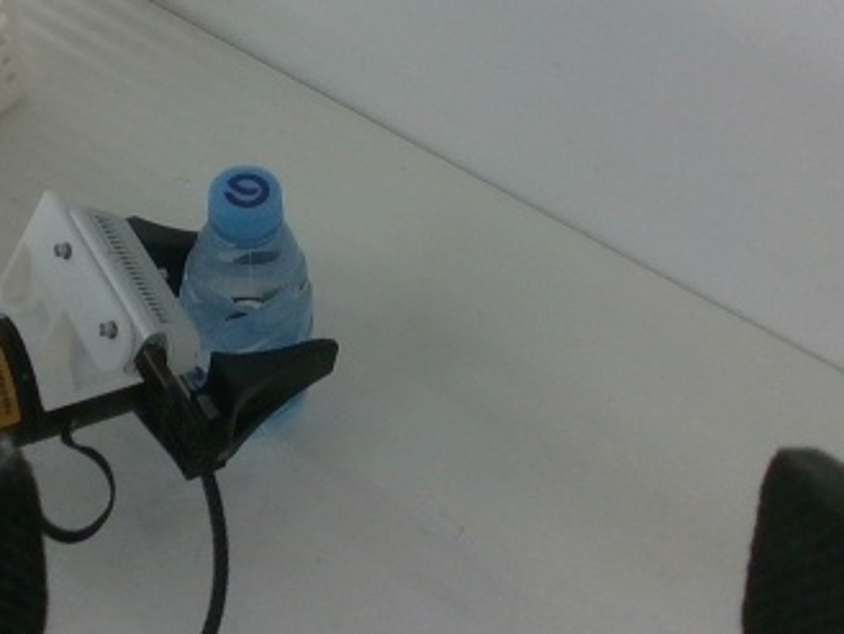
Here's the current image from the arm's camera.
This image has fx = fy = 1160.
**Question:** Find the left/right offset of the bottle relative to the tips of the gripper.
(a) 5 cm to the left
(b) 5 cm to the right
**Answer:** a

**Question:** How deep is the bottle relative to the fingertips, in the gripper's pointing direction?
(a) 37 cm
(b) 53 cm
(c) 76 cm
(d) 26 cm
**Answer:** a

